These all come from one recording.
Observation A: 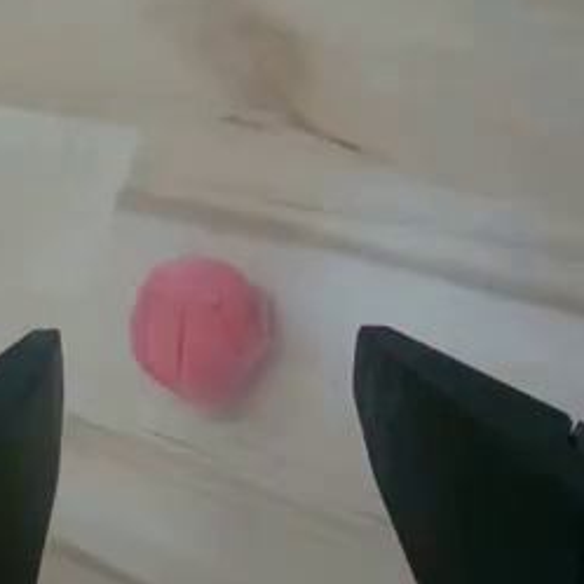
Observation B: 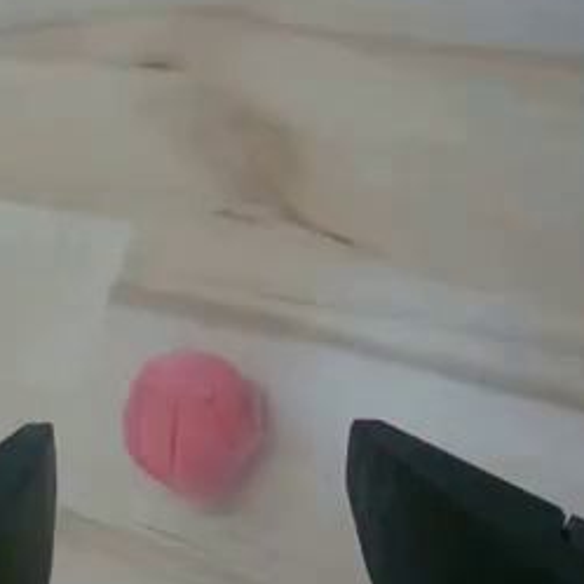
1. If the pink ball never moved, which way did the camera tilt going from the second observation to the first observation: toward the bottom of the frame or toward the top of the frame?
toward the bottom of the frame
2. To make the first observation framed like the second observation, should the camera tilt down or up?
up
